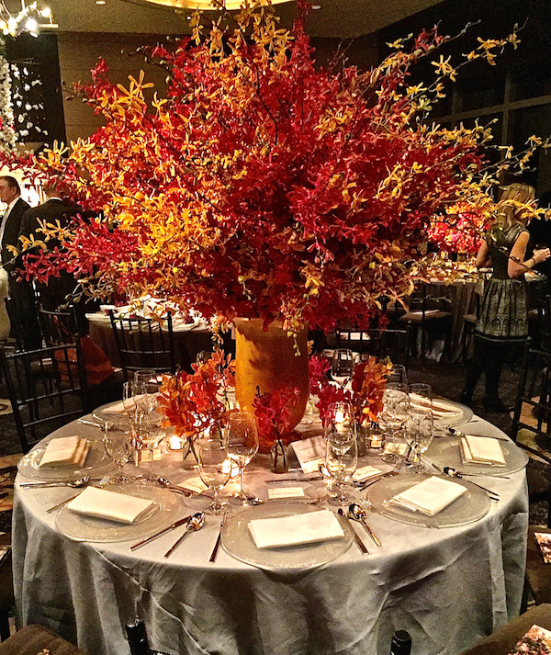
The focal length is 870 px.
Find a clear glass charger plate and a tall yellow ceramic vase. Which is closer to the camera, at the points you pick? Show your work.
Clear glass charger plate: pixel (285, 554), depth ~ 203.6 cm
Tall yellow ceramic vase: pixel (270, 366), depth ~ 249.9 cm
Comparison: 203.6 < 249.9
Closer: clear glass charger plate
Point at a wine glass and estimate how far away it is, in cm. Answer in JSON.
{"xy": [241, 445], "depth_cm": 229.3}
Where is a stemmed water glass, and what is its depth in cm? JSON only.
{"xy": [341, 448], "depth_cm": 226.9}
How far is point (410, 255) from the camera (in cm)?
240.4
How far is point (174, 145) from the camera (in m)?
2.282
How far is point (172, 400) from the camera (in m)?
2.421
